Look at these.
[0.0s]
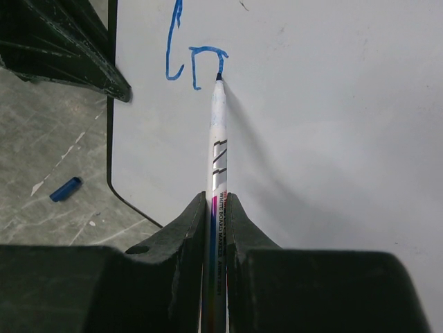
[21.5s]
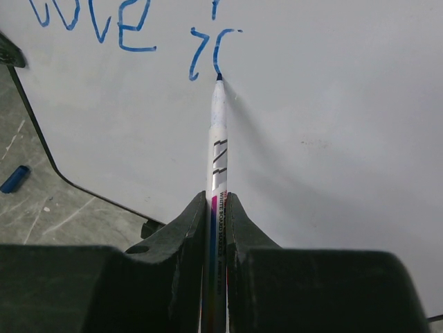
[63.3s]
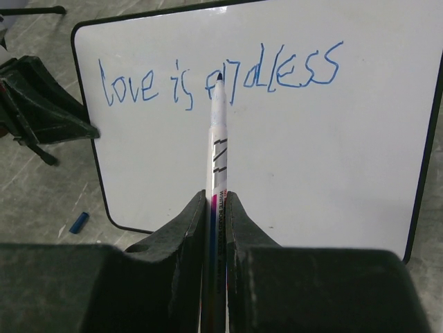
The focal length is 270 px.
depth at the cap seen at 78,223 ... 0.475 m
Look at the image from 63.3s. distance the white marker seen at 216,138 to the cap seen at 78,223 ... 0.441 m
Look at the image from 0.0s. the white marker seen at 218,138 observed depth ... 0.135 m
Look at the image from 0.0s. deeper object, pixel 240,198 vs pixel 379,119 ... pixel 240,198
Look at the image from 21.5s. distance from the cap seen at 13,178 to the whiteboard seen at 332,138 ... 0.365 m
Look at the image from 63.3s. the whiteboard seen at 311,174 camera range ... 0.304 m
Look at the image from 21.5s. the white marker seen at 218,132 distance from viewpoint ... 0.136 m
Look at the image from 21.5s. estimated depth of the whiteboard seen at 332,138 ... 0.166 m
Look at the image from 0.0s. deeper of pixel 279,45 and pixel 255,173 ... pixel 255,173
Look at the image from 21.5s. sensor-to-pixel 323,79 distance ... 0.142 m
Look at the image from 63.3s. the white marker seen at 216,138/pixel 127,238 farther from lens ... pixel 127,238
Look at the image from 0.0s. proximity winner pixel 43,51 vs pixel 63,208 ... pixel 43,51
